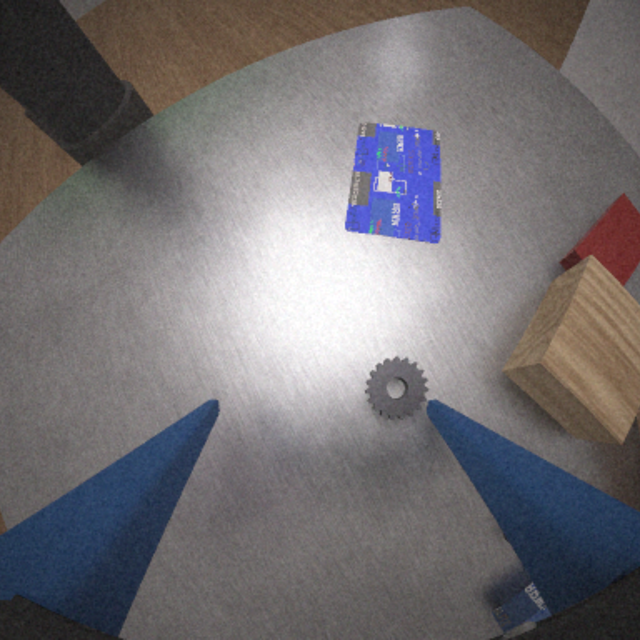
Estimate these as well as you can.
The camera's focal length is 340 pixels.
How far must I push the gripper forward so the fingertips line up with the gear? 0.9 cm.
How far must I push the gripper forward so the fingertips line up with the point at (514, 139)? 6.7 cm.
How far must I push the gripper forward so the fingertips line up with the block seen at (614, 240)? 1.1 cm.
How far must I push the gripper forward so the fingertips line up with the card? 6.3 cm.
